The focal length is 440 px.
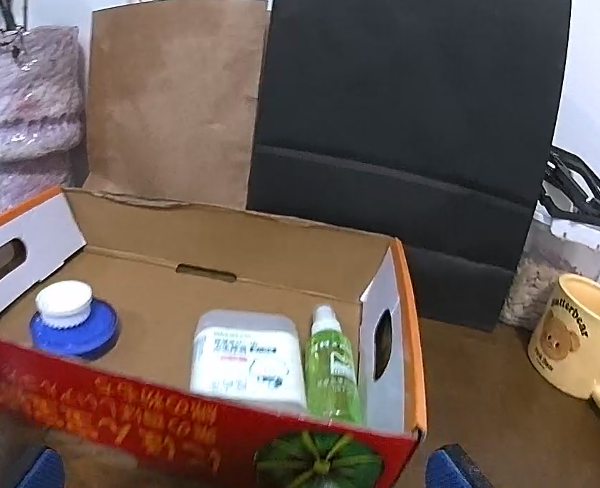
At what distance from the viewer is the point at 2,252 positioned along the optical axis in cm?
31.0

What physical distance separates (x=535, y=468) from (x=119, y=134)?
18.87 inches

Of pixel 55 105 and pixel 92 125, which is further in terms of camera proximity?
pixel 92 125

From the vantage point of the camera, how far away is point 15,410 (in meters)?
0.198

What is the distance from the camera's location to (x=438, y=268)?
14.86 inches

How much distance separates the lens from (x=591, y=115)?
0.404 metres

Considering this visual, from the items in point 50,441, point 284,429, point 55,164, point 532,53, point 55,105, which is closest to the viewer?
point 284,429

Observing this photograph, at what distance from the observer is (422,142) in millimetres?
346

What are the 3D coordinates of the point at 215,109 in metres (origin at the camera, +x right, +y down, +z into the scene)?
(-0.076, -0.130, 0.399)

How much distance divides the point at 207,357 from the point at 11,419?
13.0 centimetres

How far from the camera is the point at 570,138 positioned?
1.377ft

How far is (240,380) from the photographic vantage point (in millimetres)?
214

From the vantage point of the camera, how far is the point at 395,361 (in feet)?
0.773

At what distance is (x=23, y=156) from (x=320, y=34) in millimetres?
315

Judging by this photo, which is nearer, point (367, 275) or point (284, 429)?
point (284, 429)

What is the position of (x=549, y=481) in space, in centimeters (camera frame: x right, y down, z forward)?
(17.3, 14.5, 22.4)

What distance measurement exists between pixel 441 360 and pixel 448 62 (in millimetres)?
240

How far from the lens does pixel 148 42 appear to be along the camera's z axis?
39.3cm

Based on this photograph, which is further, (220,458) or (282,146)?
(282,146)

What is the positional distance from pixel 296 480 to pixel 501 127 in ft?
1.003

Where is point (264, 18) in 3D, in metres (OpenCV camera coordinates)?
(-0.027, -0.218, 0.379)

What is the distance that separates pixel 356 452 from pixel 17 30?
1.515 ft

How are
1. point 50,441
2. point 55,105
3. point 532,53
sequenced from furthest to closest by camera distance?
point 55,105
point 532,53
point 50,441
